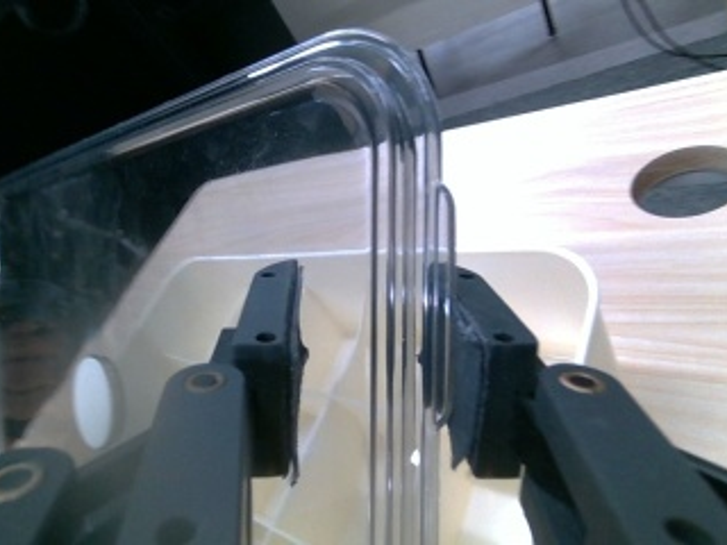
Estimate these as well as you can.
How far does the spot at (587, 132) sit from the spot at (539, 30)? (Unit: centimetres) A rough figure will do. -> 150 cm or so.
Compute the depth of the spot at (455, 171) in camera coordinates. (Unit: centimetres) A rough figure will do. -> It's 38 cm away.
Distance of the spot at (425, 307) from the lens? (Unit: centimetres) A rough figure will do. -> It's roughly 9 cm from the lens.
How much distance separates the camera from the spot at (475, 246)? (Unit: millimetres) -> The spot at (475, 246) sits about 318 mm away.
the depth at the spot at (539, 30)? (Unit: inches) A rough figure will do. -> Roughly 63 in.
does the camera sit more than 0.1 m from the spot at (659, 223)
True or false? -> true
